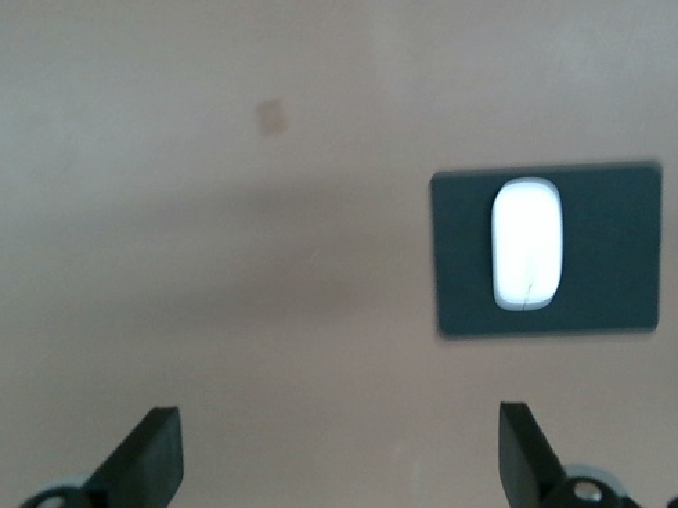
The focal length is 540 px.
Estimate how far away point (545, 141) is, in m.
0.476
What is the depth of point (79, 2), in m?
0.479
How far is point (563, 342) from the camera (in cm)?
51.1
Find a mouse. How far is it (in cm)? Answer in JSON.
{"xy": [527, 208], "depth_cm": 48.8}
